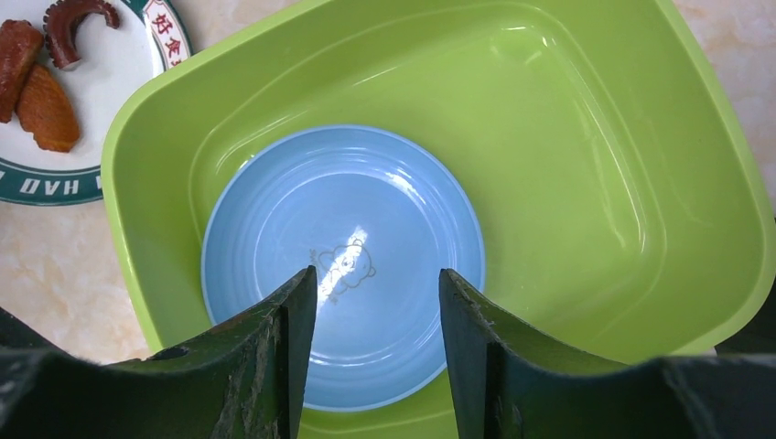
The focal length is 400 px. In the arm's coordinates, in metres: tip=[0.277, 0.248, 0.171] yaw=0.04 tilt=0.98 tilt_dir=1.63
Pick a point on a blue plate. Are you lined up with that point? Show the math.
Blue plate: at (343, 203)
Where the gripper would land if it went straight down: (388, 272)
Gap right in the image ~ -0.034 m
Gap up in the image ~ 0.053 m
Image right, in the arm's axes = (cos(yaw), sin(yaw)) = (cos(0.04), sin(0.04)) = (0.999, 0.040)
Image up, in the arm's axes = (-sin(yaw), cos(yaw)) = (-0.040, 0.999)
Move = gap right * image right + gap up * image up = -0.034 * (0.999, 0.040) + 0.053 * (-0.040, 0.999) = (-0.036, 0.052) m
Goal = tip + move = (0.277, 0.248) + (-0.036, 0.052) = (0.241, 0.300) m
Length of the move = sqrt((-0.036)**2 + 0.052**2) = 0.063 m
Lined up (within 0.02 m)? 0.063 >= 0.02, so no
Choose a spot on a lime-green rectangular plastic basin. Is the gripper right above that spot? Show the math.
Lime-green rectangular plastic basin: at (556, 93)
Where the gripper would land if it went straight down: (388, 272)
Gap right in the image ~ 0.132 m
Gap up in the image ~ 0.139 m
Image right, in the arm's axes = (cos(yaw), sin(yaw)) = (cos(0.04), sin(0.04)) = (0.999, 0.040)
Image up, in the arm's axes = (-sin(yaw), cos(yaw)) = (-0.040, 0.999)
Move = gap right * image right + gap up * image up = 0.132 * (0.999, 0.040) + 0.139 * (-0.040, 0.999) = (0.126, 0.144) m
Goal = tip + move = (0.277, 0.248) + (0.126, 0.144) = (0.403, 0.392) m
Length of the move = sqrt(0.126**2 + 0.144**2) = 0.191 m
Lined up (within 0.02 m)? 0.191 >= 0.02, so no
